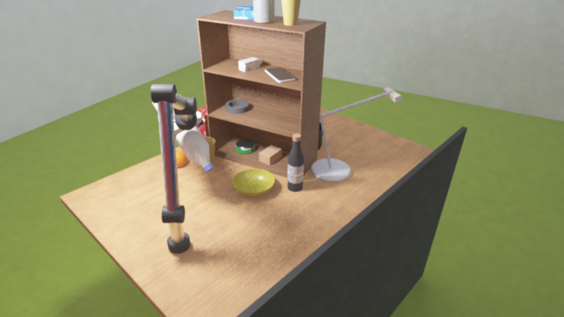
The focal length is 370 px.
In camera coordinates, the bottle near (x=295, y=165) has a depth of 1.4 m.
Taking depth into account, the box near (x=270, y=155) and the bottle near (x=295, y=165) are 0.2 m apart.
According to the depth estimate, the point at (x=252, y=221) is 1.3 m from the camera.
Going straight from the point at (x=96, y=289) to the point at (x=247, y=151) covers 1.2 m.
